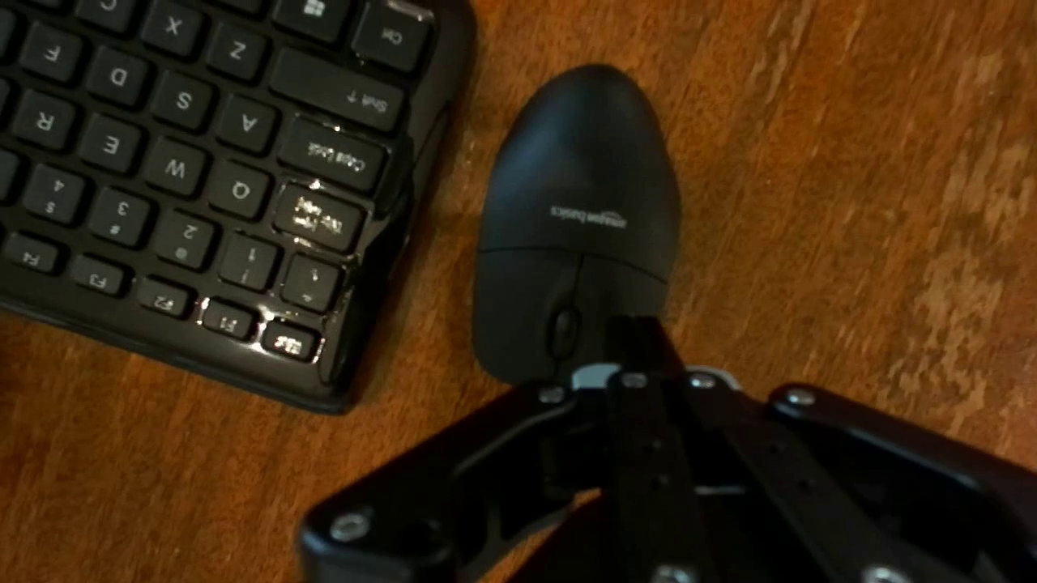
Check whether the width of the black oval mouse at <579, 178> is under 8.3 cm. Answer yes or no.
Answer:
Yes.
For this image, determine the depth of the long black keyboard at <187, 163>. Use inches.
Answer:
Roughly 6.7 in.
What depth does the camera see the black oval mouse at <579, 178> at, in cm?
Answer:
Roughly 16.9 cm.
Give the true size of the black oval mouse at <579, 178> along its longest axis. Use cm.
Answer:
Roughly 9.6 cm.
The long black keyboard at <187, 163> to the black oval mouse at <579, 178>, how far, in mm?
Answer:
Roughly 113 mm.
